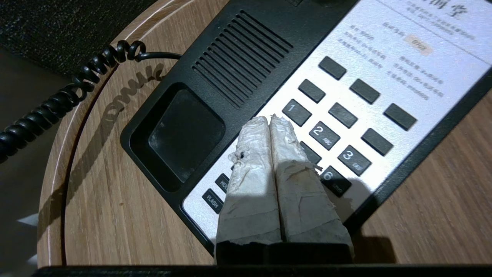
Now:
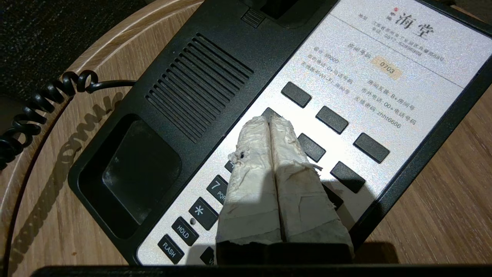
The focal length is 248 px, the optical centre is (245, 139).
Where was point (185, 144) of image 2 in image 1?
[228, 110]
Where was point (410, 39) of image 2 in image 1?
[443, 19]
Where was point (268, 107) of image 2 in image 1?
[306, 79]
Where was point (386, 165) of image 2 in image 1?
[413, 132]
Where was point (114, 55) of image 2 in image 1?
[154, 31]
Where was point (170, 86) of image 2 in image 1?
[215, 58]
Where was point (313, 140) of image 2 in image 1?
[346, 109]
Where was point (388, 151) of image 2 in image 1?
[415, 120]
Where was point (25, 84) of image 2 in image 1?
[64, 59]
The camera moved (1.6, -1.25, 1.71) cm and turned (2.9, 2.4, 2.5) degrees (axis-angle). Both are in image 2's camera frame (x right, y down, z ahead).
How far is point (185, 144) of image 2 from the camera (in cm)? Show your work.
In image 1: (228, 110)
Lens distortion: small
With the camera's turn undone = (228, 110) rotated by (-2.9, -2.4, -2.5) degrees = (217, 124)
Disparity in x = 217 - 185 = 32 px
Pixels from centre = 217 - 245 = -28 px
Depth = (focal length · move right - pixels from centre · move ahead) / disparity = (248 · 1.6 - (-28) · 1.71) / 32 = (396.8 - (-47.88)) / 32 = 444.68 / 32 = 13.9 cm
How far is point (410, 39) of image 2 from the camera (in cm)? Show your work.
In image 1: (443, 19)
Lens distortion: small
With the camera's turn undone = (443, 19) rotated by (-2.9, -2.4, -2.5) degrees = (417, 30)
Disparity in y = 30 - 39 = -9 px, too small to triangulate
Estimated depth ≈ 12.3 cm
